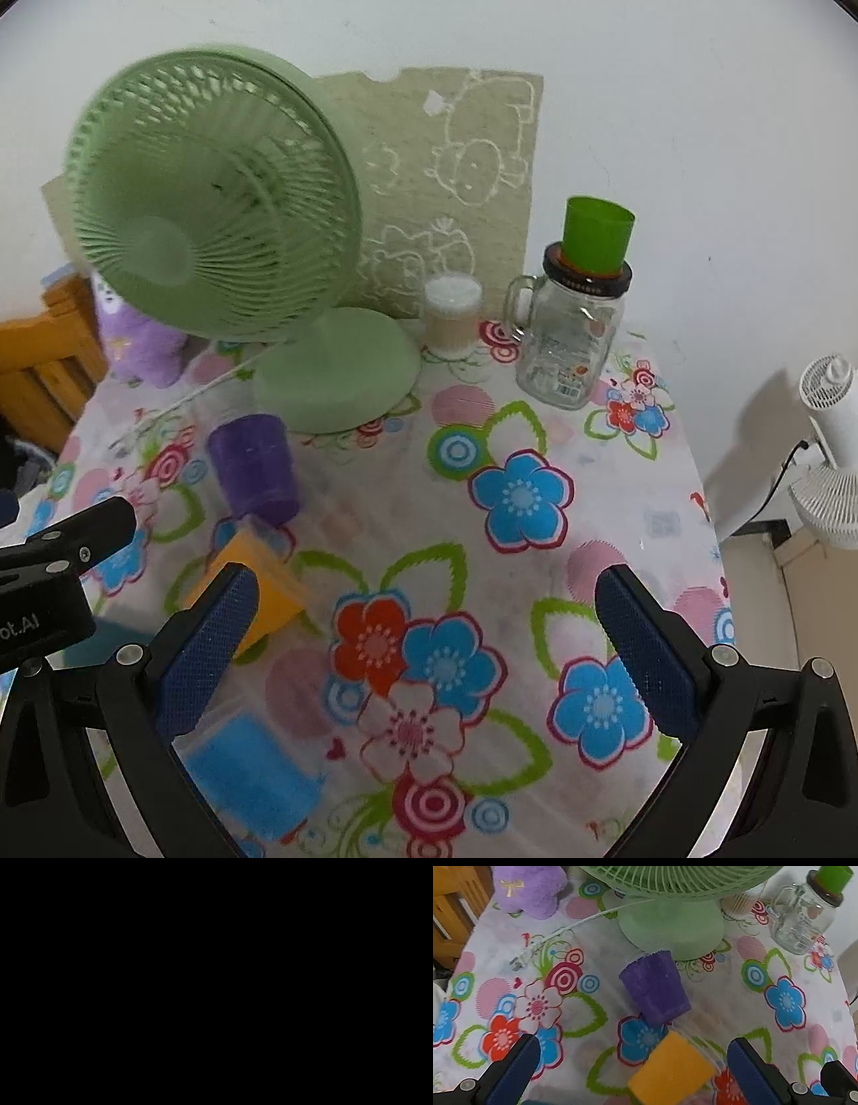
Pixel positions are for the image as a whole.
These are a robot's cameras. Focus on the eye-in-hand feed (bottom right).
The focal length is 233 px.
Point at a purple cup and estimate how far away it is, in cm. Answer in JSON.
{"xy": [655, 988], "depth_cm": 24.9}
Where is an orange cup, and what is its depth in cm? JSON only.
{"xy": [669, 1074], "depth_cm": 20.0}
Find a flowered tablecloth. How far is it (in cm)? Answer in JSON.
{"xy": [801, 978], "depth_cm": 32.7}
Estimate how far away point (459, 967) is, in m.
0.32
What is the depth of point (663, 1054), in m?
0.21
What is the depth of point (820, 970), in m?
0.34
